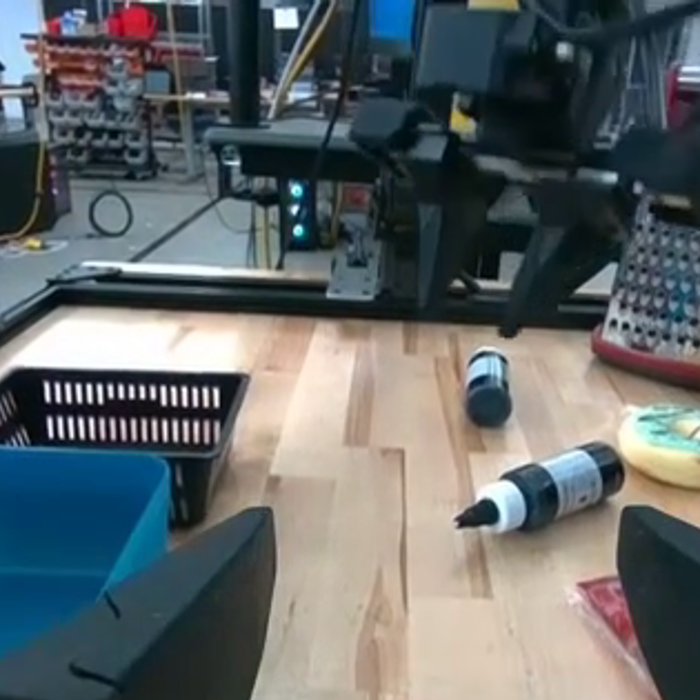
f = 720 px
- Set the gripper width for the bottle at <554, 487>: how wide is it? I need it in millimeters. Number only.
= 34
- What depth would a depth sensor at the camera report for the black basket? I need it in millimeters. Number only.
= 469
